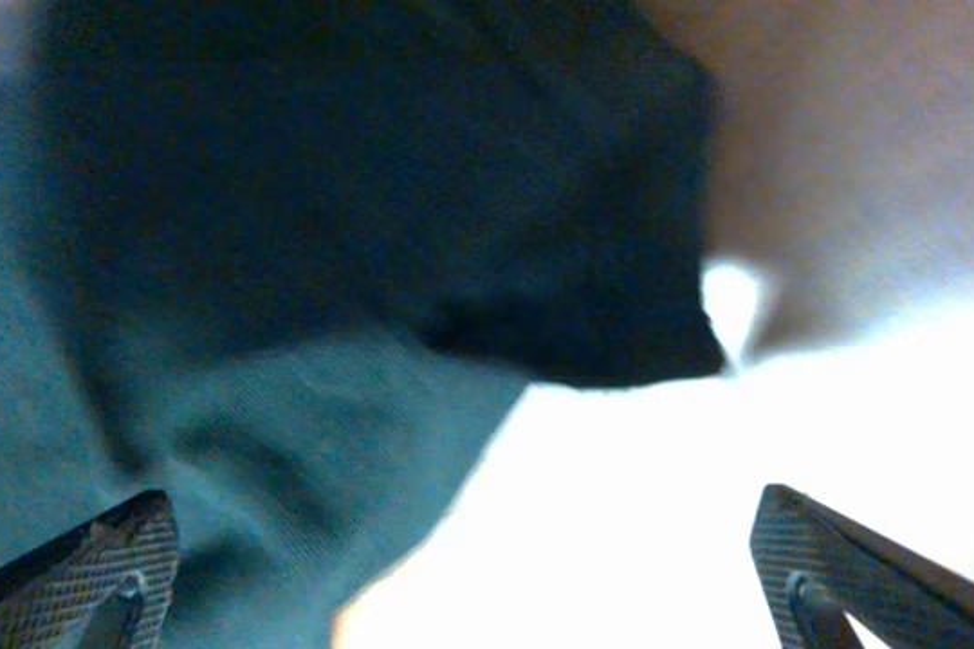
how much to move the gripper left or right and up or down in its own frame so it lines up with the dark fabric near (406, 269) left 0.8cm, up 4.0cm
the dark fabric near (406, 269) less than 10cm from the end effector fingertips yes
